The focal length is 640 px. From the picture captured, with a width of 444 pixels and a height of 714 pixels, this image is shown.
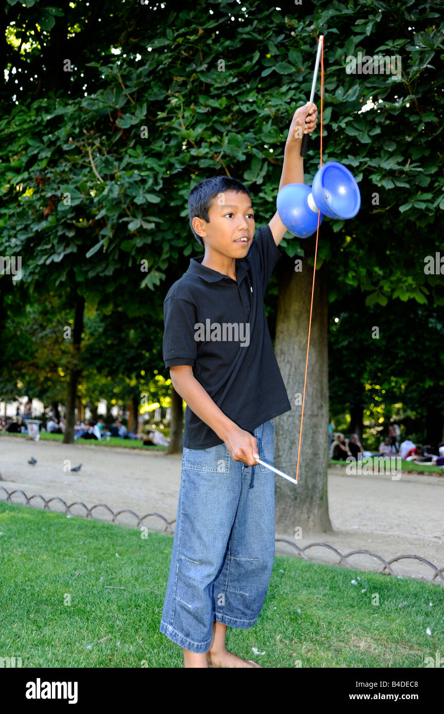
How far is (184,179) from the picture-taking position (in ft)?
19.6

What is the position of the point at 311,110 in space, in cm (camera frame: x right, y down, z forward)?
(41, -114, 294)

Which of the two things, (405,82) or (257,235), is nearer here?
(257,235)

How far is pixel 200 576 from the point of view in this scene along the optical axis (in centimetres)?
263

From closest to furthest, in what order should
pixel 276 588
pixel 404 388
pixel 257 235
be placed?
pixel 257 235 → pixel 276 588 → pixel 404 388

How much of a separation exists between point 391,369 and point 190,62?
12731 millimetres

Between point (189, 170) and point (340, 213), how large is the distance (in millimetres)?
3339

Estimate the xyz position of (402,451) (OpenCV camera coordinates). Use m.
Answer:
(5.73, 2.99, 20.28)

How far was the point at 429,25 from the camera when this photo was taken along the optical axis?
17.4 feet

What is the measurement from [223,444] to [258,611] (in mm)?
832

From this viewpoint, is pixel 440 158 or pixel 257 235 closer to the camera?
pixel 257 235

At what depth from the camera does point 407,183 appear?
5.04 m

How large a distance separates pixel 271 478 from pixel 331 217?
3.98ft

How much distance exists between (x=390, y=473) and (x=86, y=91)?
12660 mm

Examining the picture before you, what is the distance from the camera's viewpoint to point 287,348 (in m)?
6.91

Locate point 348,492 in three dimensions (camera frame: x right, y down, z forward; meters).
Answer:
(2.41, 2.57, 12.14)

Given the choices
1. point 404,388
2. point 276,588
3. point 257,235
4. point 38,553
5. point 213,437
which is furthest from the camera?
point 404,388

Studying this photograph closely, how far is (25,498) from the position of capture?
8172 mm

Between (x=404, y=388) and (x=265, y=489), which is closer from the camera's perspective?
(x=265, y=489)

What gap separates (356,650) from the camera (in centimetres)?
338

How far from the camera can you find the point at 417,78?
4.97m

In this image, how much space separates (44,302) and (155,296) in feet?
47.4
